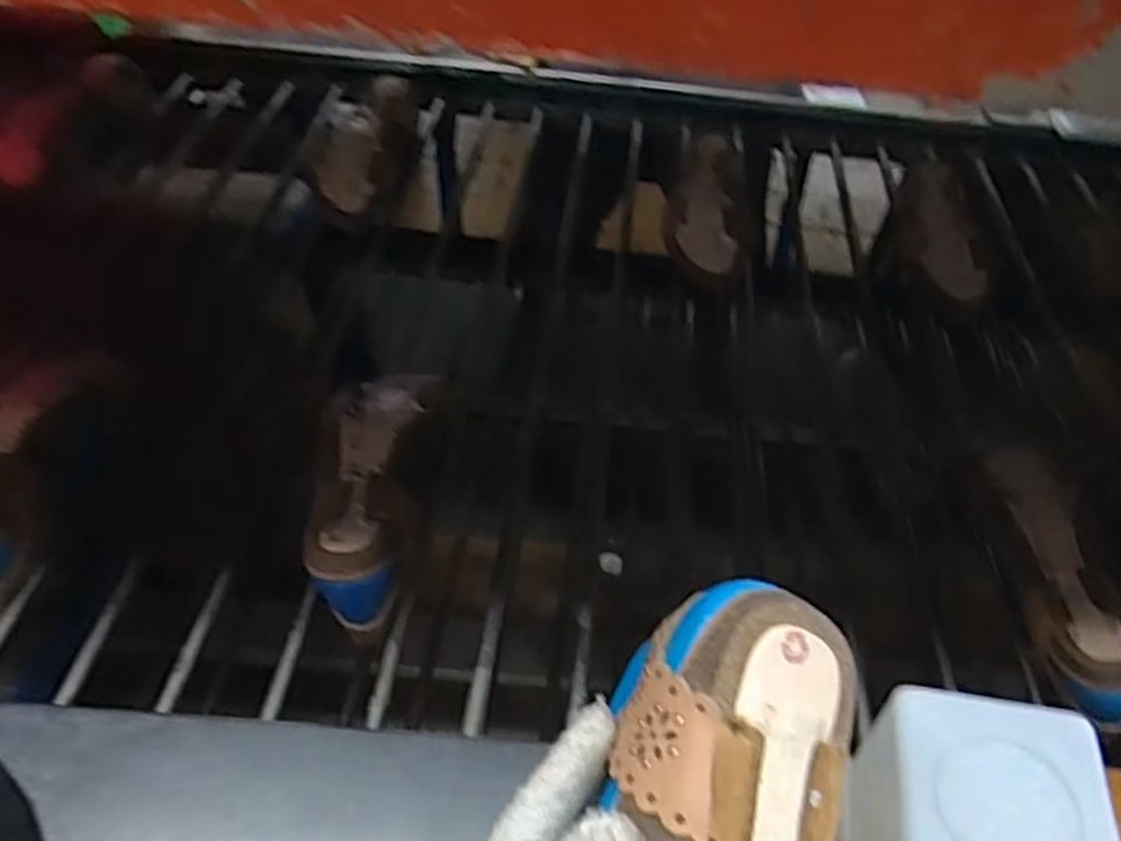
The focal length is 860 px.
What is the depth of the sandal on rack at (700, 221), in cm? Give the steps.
Edge pixels: (706, 132), (706, 289)
Physical size ≈ 17.2 cm
Size in the image = 289 - 132 = 157 px
Distance from the camera = focal length × physical size / size in the image = 860 × 17.2 / 157 = 94.2 cm
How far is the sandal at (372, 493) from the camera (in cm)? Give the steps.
Edge pixels: (409, 375), (360, 644)
Physical size ≈ 20.3 cm
Size in the image = √((409 - 360)² + (644 - 375)²) = 273 px
Distance from the camera = focal length × physical size / size in the image = 860 × 20.3 / 273 = 63.9 cm
